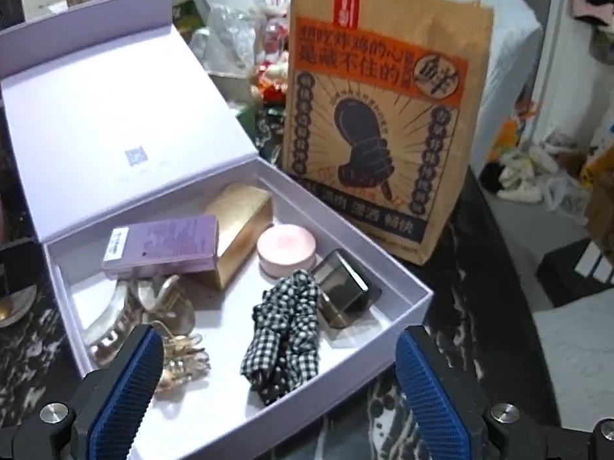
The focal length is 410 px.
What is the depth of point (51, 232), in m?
0.30
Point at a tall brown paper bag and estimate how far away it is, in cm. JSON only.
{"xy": [388, 64], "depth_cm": 27.0}
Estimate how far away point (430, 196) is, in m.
0.31
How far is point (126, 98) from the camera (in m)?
0.38
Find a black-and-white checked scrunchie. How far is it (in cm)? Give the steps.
Pixel: (279, 361)
Edges: (253, 338), (317, 337)
Size in pixels = √((317 − 253)² + (338 − 337)²) = 64 px
True size ≈ 4.2 cm
Distance from the camera = focal length × true size / size in pixels = 410 × 4.2 / 64 = 26.9 cm
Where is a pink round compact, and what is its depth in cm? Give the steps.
Pixel: (286, 248)
Edges: (259, 255), (315, 243)
Size in pixels = √((315 − 259)² + (255 − 243)²) = 57 px
True size ≈ 4.8 cm
Distance from the camera = focal length × true size / size in pixels = 410 × 4.8 / 57 = 34.5 cm
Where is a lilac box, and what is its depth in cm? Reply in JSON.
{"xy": [136, 138], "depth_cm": 36.2}
